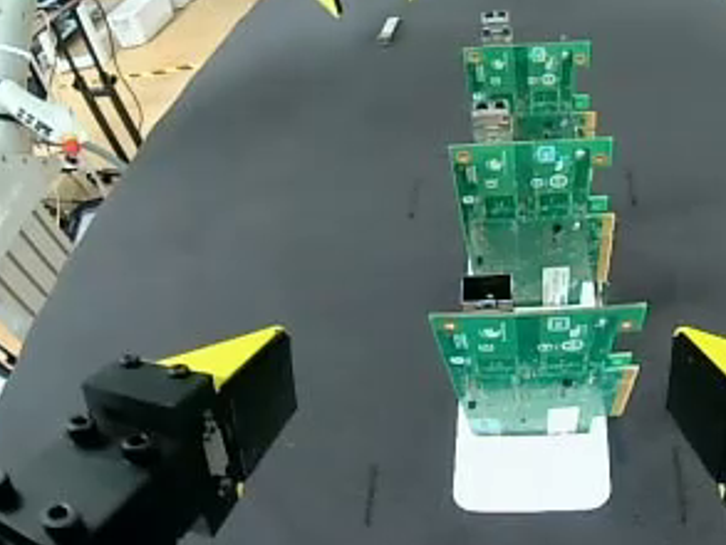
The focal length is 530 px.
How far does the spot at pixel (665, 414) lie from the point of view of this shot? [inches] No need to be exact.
Roughly 10 in.
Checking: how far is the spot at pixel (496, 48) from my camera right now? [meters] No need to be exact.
Estimated at 0.23 m.
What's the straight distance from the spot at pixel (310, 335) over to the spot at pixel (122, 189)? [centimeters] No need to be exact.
That's roughly 30 cm.
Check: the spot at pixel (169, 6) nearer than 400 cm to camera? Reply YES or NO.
YES.
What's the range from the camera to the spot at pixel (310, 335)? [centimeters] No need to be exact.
About 34 cm from the camera.
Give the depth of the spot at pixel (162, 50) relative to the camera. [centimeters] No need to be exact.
About 265 cm from the camera.
